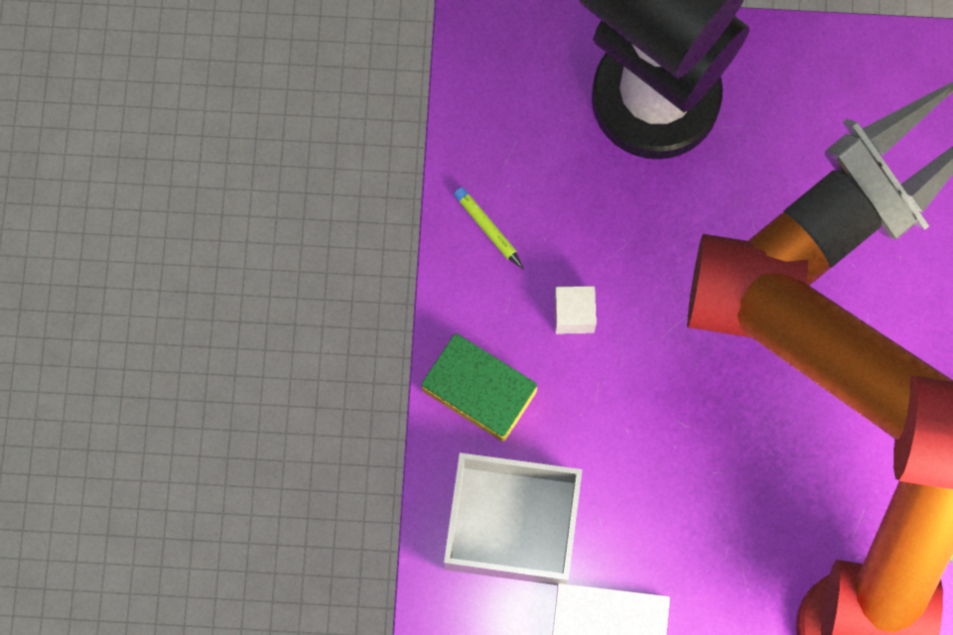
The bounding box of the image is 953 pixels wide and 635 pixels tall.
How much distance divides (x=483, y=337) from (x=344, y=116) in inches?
41.18

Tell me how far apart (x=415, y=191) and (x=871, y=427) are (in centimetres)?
113.0

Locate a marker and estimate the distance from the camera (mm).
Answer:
[487, 226], 2124 mm

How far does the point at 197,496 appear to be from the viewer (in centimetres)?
293.5

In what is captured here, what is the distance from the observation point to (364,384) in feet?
9.762

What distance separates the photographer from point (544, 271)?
6.976 feet

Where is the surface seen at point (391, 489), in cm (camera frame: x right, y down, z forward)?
(-12.4, 25.2, 293.7)

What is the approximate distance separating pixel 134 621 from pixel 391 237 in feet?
2.241

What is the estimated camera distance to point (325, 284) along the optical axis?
301.3cm

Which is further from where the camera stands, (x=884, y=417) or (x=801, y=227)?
(x=801, y=227)

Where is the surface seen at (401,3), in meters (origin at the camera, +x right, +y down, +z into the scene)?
(-0.117, -0.490, 3.124)

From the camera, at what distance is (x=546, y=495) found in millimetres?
2064

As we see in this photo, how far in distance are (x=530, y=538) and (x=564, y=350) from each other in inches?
7.94

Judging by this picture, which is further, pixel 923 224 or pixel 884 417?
pixel 923 224

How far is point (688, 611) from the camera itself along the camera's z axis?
203.8 centimetres

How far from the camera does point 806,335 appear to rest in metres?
1.743

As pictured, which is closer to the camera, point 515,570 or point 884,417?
point 884,417

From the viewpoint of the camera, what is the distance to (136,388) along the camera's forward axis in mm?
2974

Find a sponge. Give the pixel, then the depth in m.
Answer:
[478, 387], 2.061 m
